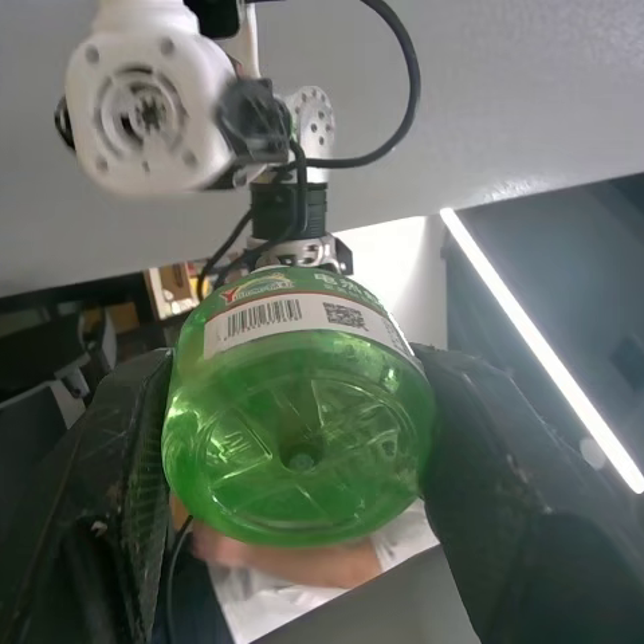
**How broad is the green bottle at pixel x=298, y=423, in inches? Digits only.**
1.5

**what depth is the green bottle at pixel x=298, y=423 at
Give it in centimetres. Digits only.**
7.5

